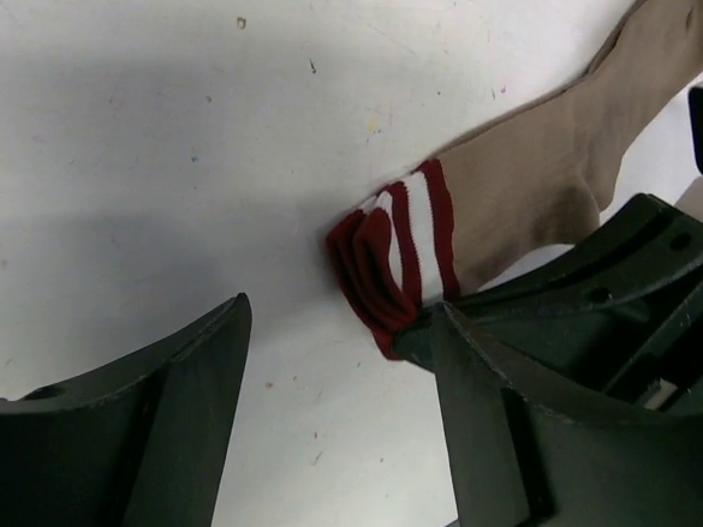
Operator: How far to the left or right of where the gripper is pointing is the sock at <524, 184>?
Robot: Relative to the jaws, the side-to-side position of the sock at <524, 184> is 87 mm to the right.
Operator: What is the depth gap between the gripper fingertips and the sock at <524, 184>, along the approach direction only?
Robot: Counting only the direction the gripper points, the sock at <524, 184> is ahead of the jaw tips by 95 mm.
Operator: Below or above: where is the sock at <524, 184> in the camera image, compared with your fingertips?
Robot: The sock at <524, 184> appears above the fingertips in the camera image.
